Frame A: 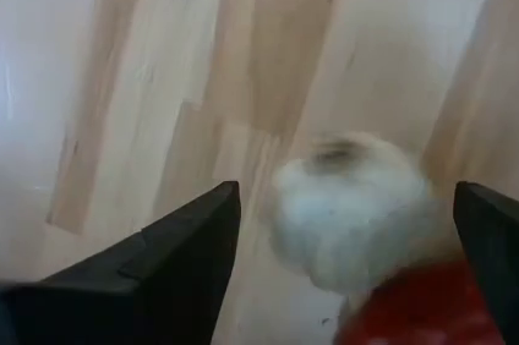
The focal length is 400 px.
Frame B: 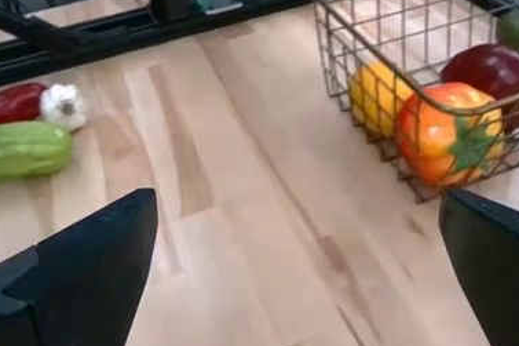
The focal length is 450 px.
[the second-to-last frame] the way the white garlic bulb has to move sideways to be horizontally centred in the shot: left.
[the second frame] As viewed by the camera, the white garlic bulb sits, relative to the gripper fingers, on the left.
